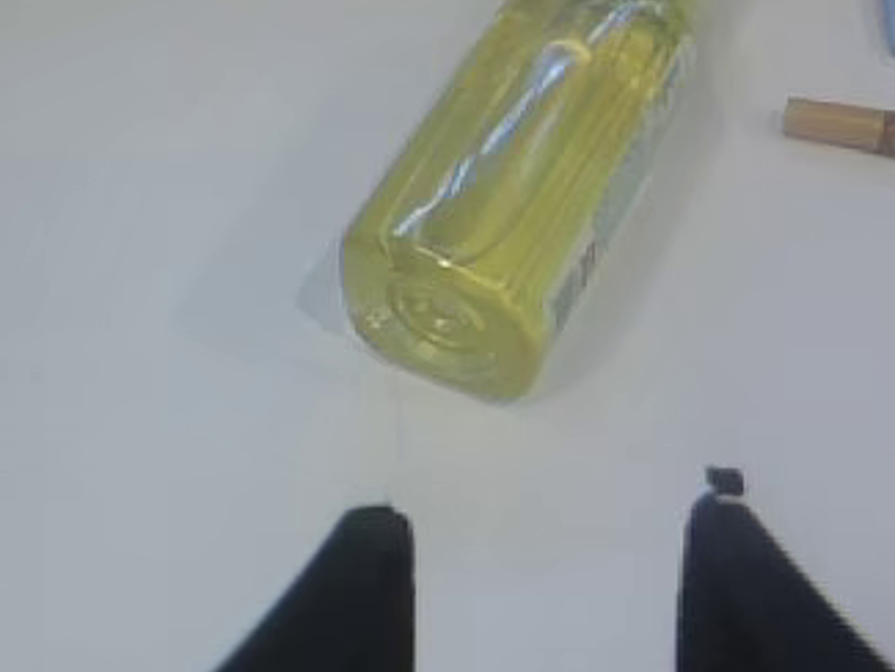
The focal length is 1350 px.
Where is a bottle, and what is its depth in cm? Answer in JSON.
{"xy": [475, 246], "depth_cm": 36.0}
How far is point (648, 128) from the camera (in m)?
0.408
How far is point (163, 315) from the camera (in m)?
0.414
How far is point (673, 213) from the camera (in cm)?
44.0
